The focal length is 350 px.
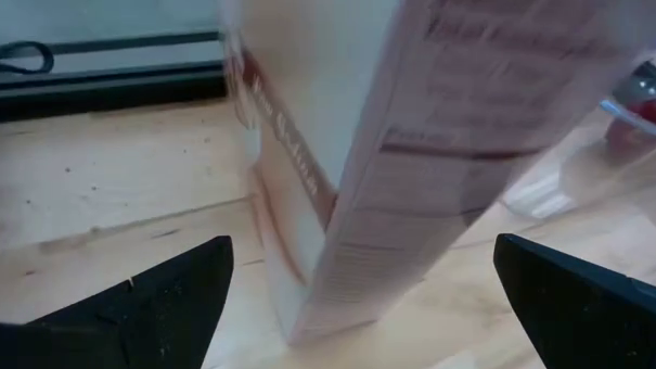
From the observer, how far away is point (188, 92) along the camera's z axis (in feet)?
0.888

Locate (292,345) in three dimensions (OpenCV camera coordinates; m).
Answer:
(-0.019, 0.084, 0.181)

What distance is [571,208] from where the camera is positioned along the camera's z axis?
265 mm

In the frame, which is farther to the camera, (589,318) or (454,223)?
(454,223)

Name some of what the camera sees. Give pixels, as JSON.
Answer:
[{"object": "box", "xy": [362, 154]}]

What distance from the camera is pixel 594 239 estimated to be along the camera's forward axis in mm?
251

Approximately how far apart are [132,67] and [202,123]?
6.7cm

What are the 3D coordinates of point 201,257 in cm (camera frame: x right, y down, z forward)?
(-3.1, 1.8, 8.6)

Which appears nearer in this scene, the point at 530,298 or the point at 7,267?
the point at 530,298

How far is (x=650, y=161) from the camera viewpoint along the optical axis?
31.2 centimetres

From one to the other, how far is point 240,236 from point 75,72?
0.180m

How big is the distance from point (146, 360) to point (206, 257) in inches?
1.07

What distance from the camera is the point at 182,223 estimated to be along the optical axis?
214 millimetres

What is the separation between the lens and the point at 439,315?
202 millimetres

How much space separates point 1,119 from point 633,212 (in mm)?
470

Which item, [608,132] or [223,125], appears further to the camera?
[608,132]

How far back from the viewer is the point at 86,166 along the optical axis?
22.8cm

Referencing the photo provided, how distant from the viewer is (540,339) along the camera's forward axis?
8.5 cm
